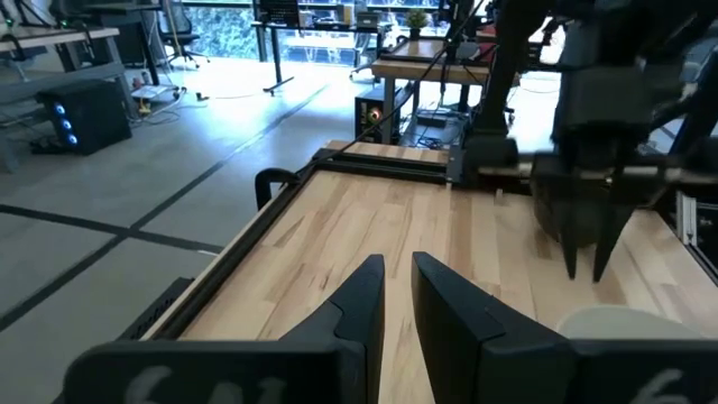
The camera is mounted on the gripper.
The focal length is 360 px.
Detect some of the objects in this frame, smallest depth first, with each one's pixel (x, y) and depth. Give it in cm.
- wooden desk: [337, 220], 69.5 cm
- wooden desk: [390, 71], 200.2 cm
- black computer tower: [369, 104], 268.8 cm
- wooden desk: [28, 37], 277.2 cm
- green potted plant: [416, 20], 281.0 cm
- black computer tower: [86, 117], 291.9 cm
- black office chair: [361, 47], 494.2 cm
- black office chair: [175, 29], 509.4 cm

